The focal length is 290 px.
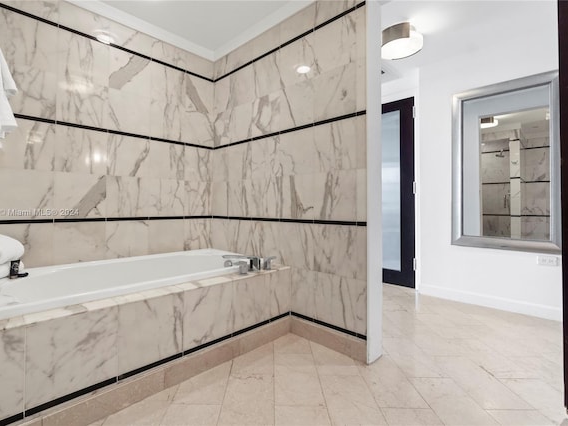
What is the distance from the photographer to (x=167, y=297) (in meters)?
1.50

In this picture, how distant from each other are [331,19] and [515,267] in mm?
2643

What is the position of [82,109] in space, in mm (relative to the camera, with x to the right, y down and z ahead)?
(-1495, -765, 2096)

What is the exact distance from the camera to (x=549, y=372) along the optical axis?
1.73 metres

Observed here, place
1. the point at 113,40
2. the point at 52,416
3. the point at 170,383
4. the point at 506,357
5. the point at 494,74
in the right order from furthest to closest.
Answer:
1. the point at 494,74
2. the point at 113,40
3. the point at 506,357
4. the point at 170,383
5. the point at 52,416

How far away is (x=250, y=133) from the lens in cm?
258

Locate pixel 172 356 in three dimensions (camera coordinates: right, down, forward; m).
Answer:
(-0.59, 0.76, 1.51)

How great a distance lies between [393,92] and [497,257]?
2176 mm

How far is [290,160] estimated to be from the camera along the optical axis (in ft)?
7.46

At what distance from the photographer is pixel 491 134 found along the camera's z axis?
2.92 m

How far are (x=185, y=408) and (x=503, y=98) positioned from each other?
3.55 meters

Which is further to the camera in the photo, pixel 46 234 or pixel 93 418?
pixel 46 234

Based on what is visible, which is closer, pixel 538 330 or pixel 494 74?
pixel 538 330

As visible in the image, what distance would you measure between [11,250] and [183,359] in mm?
1184

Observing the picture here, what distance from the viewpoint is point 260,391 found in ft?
4.86

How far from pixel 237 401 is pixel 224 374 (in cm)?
25

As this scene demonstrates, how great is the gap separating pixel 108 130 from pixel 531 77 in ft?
11.9

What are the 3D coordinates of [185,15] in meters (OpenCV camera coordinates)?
(-0.82, -1.63, 2.37)

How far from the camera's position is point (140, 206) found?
242cm

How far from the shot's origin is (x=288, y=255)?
2293 mm

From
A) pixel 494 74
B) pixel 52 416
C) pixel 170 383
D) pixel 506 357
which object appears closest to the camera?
pixel 52 416

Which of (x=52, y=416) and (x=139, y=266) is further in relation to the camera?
(x=139, y=266)

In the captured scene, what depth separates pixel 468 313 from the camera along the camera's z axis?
2699 mm
